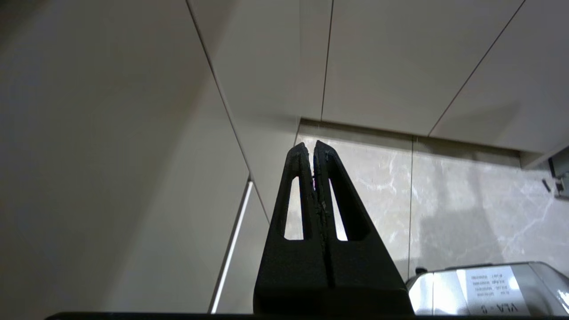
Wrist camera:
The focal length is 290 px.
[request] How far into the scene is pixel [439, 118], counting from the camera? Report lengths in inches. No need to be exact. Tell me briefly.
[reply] In camera coordinates, pixel [439, 118] has a depth of 31 in.
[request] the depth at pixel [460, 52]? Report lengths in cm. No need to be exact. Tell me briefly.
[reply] From where the picture was taken, pixel [460, 52] is about 59 cm away.
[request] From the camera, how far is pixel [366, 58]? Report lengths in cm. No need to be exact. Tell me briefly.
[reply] From the viewpoint of this photo, pixel [366, 58] is 66 cm away.
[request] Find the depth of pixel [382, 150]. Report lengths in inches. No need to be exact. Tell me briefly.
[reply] Relative to the camera, pixel [382, 150] sits at a depth of 37 in.
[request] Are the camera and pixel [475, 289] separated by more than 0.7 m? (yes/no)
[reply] no
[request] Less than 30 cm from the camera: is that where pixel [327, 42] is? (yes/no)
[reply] no
